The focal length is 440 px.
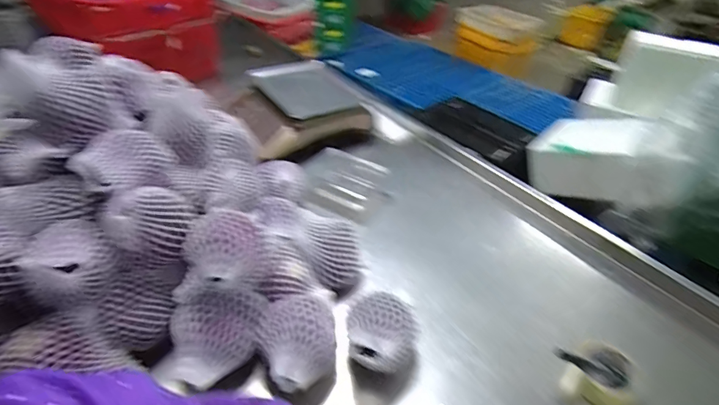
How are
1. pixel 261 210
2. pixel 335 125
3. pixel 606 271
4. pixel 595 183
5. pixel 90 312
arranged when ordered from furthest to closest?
pixel 595 183, pixel 335 125, pixel 606 271, pixel 261 210, pixel 90 312

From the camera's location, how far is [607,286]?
809mm

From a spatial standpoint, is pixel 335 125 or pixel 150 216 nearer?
pixel 150 216

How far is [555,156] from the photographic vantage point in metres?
2.163

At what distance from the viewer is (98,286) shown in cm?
62.9

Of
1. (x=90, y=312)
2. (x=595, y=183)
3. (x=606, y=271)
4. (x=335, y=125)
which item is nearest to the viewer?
(x=90, y=312)

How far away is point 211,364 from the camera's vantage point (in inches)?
24.43

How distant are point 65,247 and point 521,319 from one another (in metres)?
0.735

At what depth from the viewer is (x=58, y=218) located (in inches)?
26.33

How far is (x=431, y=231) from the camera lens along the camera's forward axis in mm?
964

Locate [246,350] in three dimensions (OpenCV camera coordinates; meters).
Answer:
(-0.167, 0.218, 0.646)

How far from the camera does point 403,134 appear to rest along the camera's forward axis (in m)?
1.252

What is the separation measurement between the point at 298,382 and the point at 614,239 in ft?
2.594

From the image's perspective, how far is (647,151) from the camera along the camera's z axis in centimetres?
177.2

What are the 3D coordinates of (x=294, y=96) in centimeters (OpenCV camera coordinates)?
(-22.2, -36.2, 150.3)

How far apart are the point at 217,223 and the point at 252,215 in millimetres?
120

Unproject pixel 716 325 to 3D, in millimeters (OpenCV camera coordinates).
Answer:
(630, 217, 772)

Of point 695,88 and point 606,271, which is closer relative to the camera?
point 606,271

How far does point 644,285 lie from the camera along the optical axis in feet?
2.755

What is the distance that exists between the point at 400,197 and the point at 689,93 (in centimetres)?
128.8

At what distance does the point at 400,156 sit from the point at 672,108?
1178 millimetres

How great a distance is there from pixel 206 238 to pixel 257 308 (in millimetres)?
134

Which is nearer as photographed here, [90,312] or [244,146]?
[90,312]
